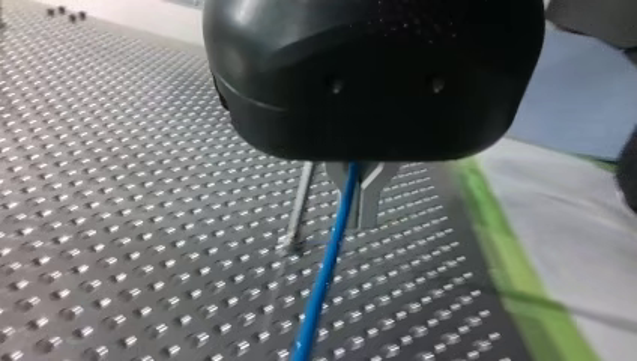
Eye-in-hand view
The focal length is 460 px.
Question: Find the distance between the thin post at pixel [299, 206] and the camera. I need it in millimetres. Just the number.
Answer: 296

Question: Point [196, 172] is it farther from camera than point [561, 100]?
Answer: no

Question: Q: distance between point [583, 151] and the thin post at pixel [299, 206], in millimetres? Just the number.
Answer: 661

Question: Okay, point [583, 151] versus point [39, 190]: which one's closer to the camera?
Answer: point [39, 190]

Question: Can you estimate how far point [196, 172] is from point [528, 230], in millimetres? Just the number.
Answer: 310

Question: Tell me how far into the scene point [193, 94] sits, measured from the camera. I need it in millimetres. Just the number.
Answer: 515

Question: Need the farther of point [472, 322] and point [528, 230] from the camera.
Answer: point [528, 230]

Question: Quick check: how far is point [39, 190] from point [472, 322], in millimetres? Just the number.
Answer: 289

